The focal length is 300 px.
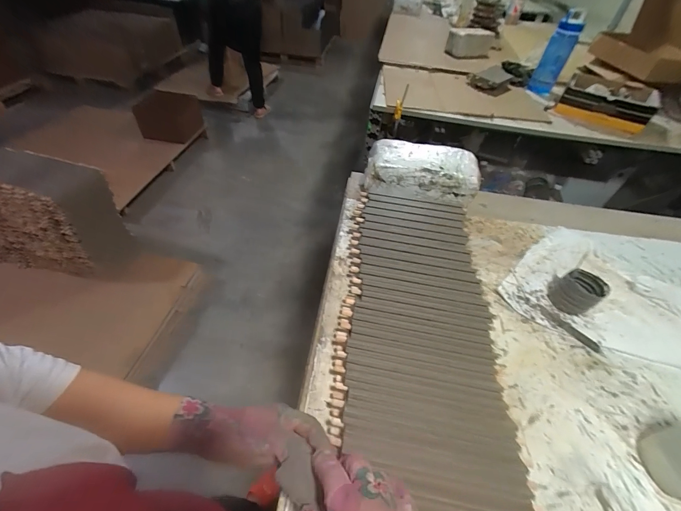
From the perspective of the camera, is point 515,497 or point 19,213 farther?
point 19,213

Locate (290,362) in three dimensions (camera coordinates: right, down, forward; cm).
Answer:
(-22.2, 47.9, 135.1)

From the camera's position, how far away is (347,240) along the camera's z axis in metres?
0.613

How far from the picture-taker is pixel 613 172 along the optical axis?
4.692 feet

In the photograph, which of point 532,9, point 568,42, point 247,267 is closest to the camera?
point 568,42

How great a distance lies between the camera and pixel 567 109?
114.7cm

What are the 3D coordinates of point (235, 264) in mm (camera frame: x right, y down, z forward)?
(-600, 50, 1726)

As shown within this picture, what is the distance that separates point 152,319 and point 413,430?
4.943 ft

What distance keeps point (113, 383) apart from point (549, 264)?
2.358 ft

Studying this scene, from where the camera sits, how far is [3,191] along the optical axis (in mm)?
1185

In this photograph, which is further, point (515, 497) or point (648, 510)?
point (648, 510)

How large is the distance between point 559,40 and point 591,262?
989 millimetres

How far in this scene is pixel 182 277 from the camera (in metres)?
1.541

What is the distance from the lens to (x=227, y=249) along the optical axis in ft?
6.597

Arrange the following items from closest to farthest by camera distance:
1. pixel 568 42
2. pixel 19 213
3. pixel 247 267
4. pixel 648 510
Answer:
1. pixel 648 510
2. pixel 568 42
3. pixel 19 213
4. pixel 247 267

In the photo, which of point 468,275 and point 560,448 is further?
point 468,275

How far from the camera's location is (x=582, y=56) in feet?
5.175

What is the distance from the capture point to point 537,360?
1.564ft

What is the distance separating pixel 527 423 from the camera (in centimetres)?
41.4

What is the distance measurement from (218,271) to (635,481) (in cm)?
166.3

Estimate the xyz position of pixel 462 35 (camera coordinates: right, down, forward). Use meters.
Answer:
(0.540, -0.972, 1.338)

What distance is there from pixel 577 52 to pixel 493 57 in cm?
51.2

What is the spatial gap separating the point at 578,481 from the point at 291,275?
1.519 m
